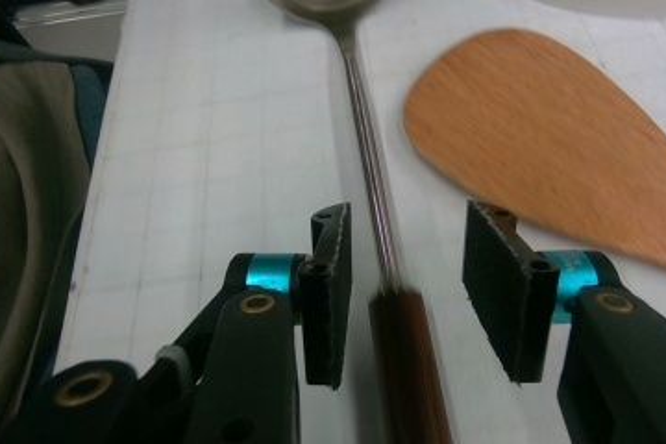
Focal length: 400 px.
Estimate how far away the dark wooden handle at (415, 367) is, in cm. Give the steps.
Physical span ~ 1.8 cm
Opposite edges: (379, 375), (435, 364)
Span in pixels = sqrt((435 - 379)**2 + (375 - 364)**2) = 57 px
Depth = focal length * physical span / span in pixels = 400 * 1.8 / 57 = 12.6 cm
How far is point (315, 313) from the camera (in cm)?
7.2
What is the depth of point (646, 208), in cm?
13.0
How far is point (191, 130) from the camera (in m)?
0.172
